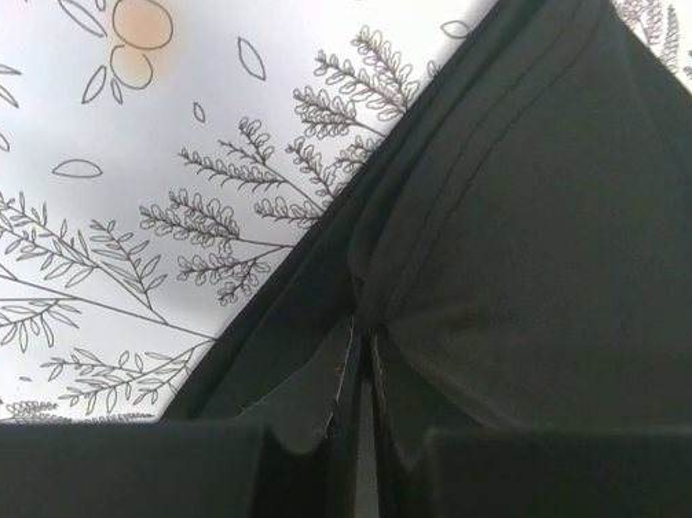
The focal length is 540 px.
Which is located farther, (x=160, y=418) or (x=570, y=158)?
(x=160, y=418)

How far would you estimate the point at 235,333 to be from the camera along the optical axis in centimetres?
15.5

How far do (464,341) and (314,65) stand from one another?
8.7 cm

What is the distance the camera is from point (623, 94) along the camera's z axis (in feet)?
0.415

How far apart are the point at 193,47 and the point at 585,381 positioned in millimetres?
145

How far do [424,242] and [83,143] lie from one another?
88 mm

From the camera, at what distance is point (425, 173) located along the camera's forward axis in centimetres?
13.5

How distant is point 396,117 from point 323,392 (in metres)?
0.071

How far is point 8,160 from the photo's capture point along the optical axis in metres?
0.132

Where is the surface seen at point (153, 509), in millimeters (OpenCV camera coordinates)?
(-11, 14, 31)

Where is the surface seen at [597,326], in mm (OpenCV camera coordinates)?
(74, 20, 156)

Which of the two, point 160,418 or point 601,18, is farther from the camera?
point 160,418

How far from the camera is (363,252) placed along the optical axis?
0.472ft

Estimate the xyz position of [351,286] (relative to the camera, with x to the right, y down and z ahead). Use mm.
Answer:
(2, 8, 148)

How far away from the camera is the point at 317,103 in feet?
0.423

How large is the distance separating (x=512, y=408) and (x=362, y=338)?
6.9cm

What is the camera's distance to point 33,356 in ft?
0.517

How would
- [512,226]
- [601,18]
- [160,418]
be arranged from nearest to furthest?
[601,18]
[512,226]
[160,418]

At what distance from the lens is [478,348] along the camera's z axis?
6.24 inches

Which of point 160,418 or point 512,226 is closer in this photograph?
point 512,226

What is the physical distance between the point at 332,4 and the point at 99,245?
84 mm

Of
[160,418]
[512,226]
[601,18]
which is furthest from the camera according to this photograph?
[160,418]

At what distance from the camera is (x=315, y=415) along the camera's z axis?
82 mm
